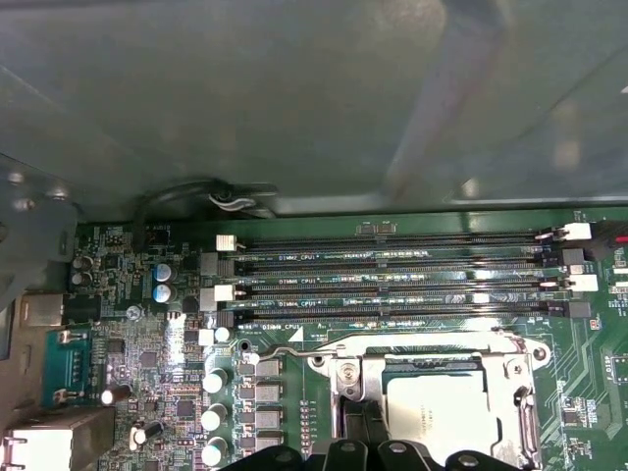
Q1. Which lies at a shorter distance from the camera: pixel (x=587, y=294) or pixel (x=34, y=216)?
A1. pixel (x=34, y=216)

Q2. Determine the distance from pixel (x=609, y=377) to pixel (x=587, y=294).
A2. 38 mm

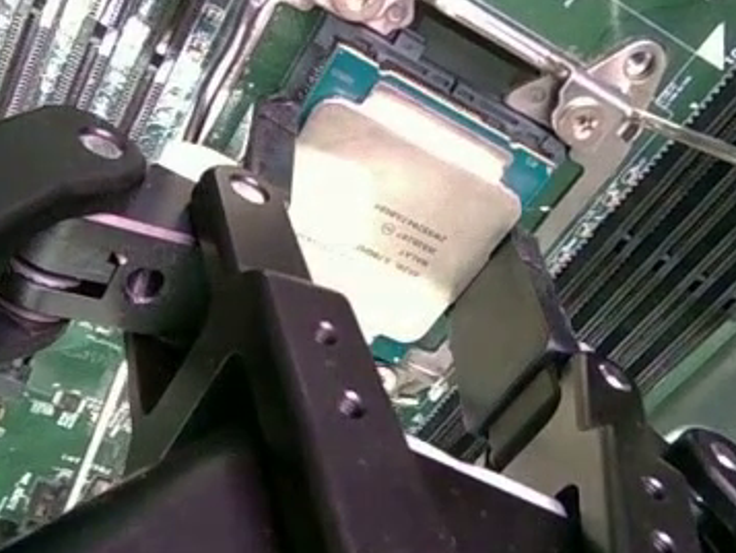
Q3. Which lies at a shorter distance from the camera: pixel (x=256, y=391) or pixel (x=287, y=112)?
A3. pixel (x=256, y=391)

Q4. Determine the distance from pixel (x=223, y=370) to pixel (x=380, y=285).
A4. 65 mm

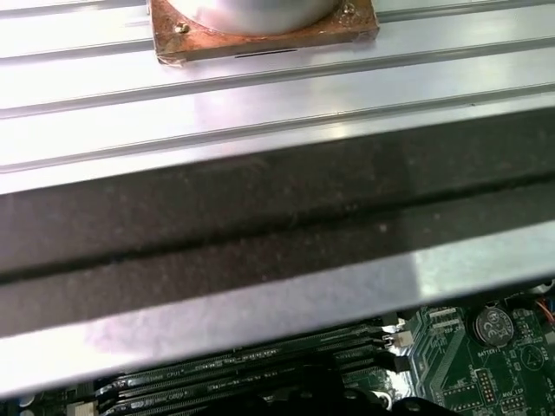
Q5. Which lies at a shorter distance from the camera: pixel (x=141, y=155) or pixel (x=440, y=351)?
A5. pixel (x=440, y=351)

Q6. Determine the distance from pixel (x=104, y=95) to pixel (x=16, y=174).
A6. 73 mm

